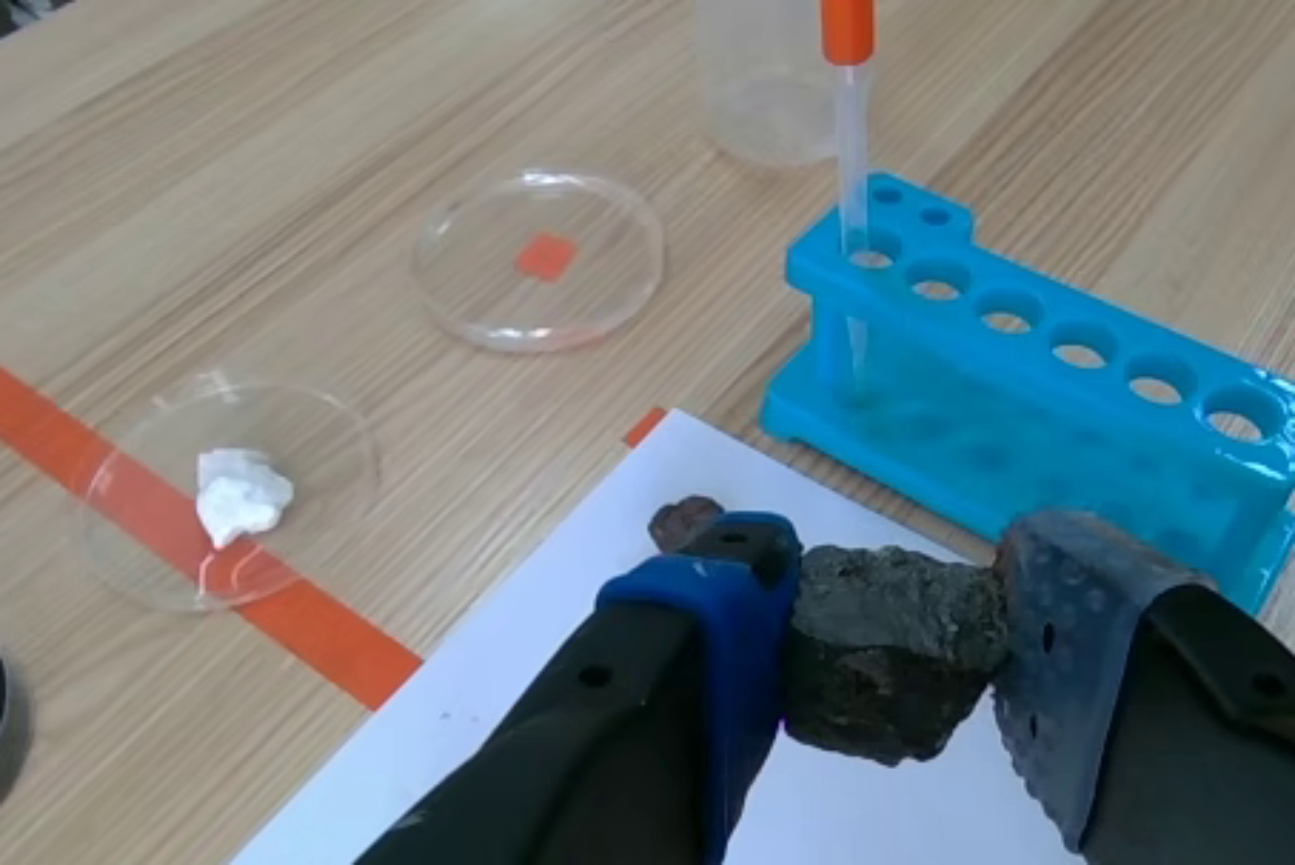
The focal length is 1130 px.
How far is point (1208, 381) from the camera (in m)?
0.286
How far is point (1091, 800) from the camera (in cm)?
12.7
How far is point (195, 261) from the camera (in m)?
0.417
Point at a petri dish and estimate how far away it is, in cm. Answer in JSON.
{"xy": [537, 261], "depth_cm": 41.6}
